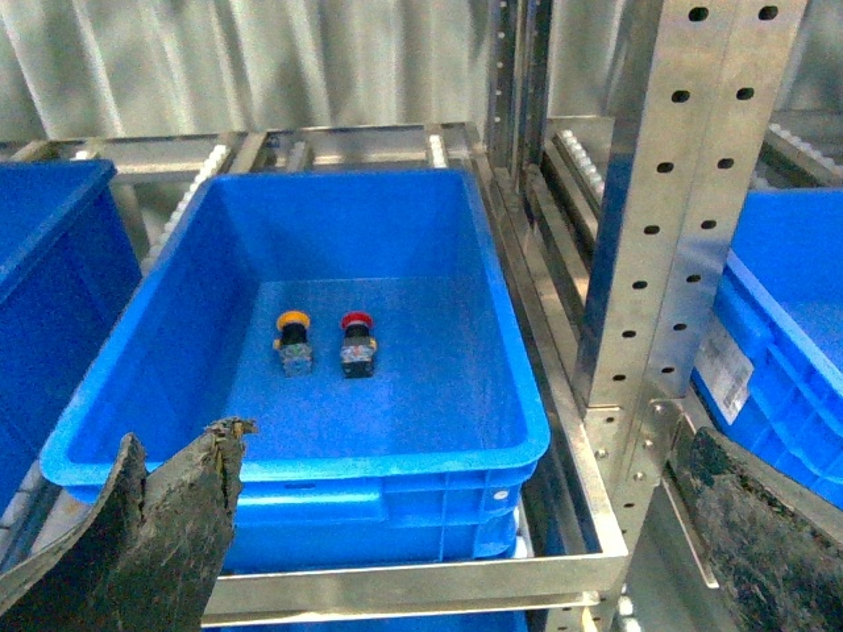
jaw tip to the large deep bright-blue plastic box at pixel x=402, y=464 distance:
0.23 m.
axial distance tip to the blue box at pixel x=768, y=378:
0.27 m.
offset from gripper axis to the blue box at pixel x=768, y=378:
Right by 0.28 m / down by 0.19 m.
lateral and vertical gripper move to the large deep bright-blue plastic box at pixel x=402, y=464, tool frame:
Left by 0.02 m / down by 0.17 m.
